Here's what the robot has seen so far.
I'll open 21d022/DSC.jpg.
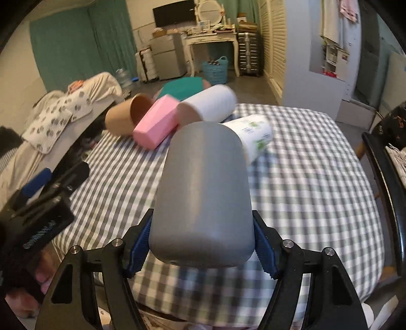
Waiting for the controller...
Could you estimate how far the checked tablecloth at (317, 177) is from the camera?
0.182 m

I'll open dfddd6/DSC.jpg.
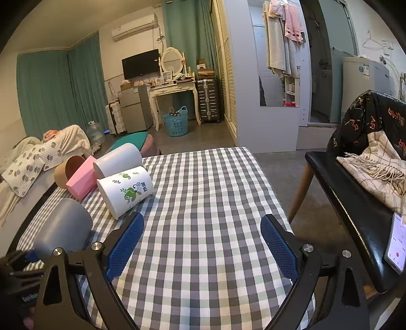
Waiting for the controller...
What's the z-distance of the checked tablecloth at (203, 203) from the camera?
0.232 m

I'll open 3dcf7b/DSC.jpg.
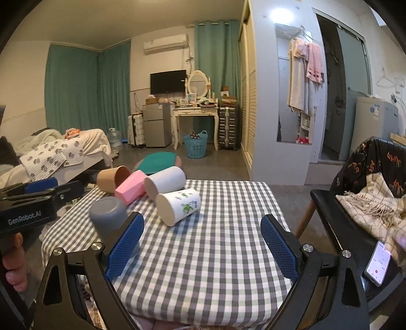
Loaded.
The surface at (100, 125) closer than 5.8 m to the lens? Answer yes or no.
yes

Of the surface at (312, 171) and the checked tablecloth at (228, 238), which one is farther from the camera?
the surface at (312, 171)

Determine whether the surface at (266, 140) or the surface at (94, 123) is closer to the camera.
the surface at (266, 140)

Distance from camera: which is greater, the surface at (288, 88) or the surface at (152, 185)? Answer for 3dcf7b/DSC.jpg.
the surface at (288, 88)

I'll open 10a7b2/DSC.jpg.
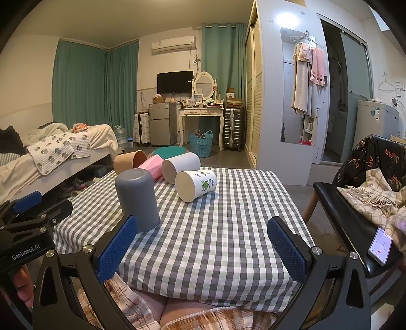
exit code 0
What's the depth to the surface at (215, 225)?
0.276 m

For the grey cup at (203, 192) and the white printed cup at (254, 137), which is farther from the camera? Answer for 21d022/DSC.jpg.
the white printed cup

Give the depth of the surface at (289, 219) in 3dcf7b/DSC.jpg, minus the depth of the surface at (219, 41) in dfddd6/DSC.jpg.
-0.533 m

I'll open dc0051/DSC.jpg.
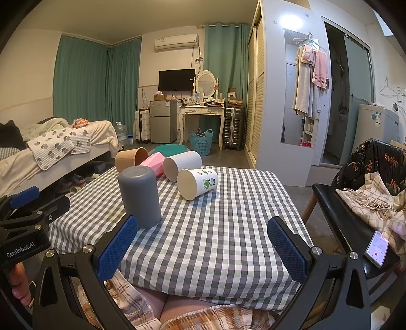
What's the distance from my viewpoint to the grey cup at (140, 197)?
0.237 m

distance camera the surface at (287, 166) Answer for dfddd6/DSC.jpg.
1.176 m

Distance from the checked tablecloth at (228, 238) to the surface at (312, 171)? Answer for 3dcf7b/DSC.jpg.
1.545 m

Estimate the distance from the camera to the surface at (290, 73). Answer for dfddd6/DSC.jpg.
0.920 m

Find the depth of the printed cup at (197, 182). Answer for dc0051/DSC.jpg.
0.327 m

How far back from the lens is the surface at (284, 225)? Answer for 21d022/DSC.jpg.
0.151 m

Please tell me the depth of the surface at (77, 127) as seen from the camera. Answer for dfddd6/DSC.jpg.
1.237 m

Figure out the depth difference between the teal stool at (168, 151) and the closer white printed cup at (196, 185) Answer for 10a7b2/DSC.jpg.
0.553 m

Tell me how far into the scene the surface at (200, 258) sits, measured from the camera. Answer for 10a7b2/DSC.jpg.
0.204 m

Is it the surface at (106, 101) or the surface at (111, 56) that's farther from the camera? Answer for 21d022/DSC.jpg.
the surface at (111, 56)

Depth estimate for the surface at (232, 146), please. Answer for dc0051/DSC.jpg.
2.588 m

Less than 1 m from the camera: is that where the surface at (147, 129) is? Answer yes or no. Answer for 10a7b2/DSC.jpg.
no

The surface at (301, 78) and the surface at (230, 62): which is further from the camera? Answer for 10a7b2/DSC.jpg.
the surface at (230, 62)

